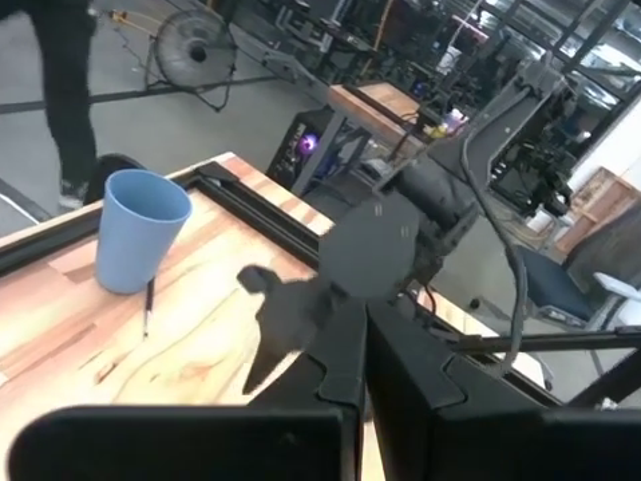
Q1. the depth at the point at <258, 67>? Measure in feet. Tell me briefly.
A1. Its depth is about 14.9 ft.

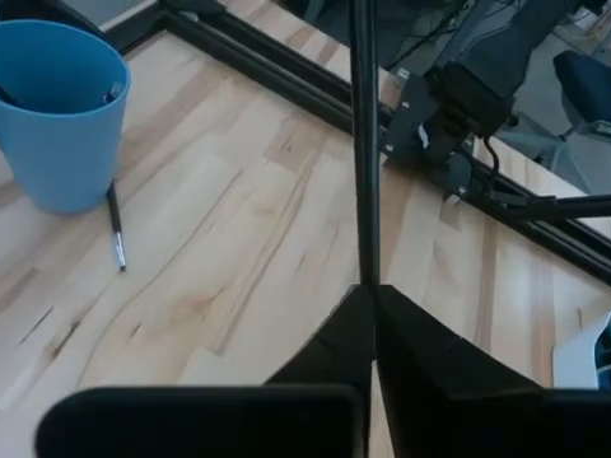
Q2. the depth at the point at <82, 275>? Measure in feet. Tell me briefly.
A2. Its depth is about 1.1 ft.

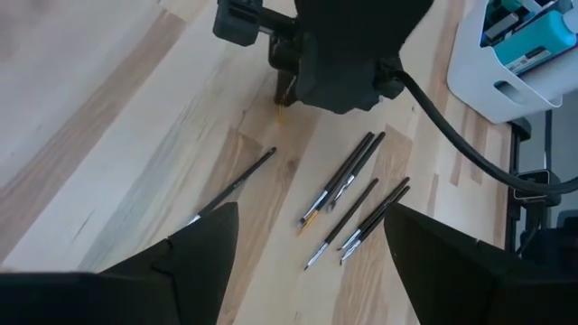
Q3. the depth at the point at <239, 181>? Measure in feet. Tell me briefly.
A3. Its depth is about 0.9 ft.

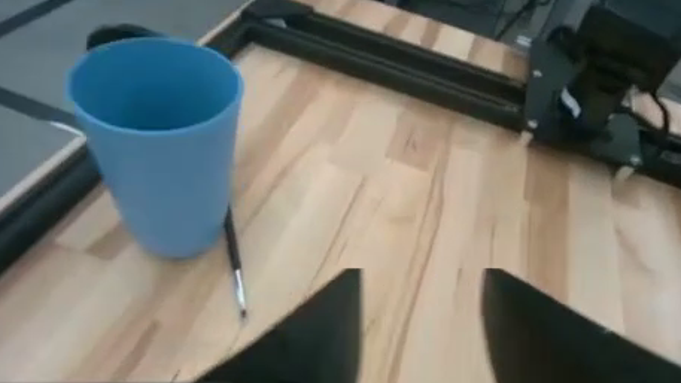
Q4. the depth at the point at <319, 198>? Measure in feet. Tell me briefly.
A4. Its depth is about 1.3 ft.

